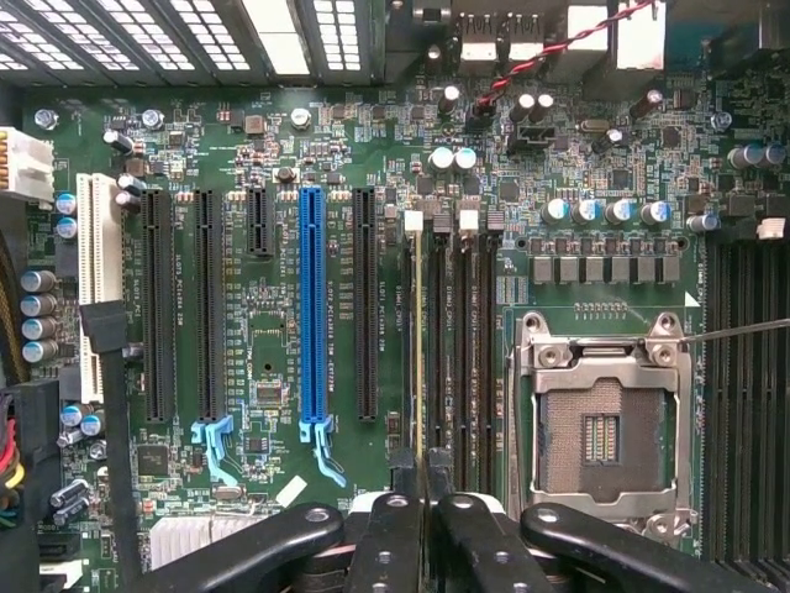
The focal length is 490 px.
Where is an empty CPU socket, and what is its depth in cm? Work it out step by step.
Position in the image: (601, 426)
Endpoints: (532, 418), (689, 418)
Size in the image = 689 − 532 = 157 px
True size ≈ 6.5 cm
Depth = focal length × true size ÷ size in the image = 490 × 6.5 ÷ 157 = 20.3 cm
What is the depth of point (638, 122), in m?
0.196
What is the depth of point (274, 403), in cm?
19.5
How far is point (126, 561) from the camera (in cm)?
19.0
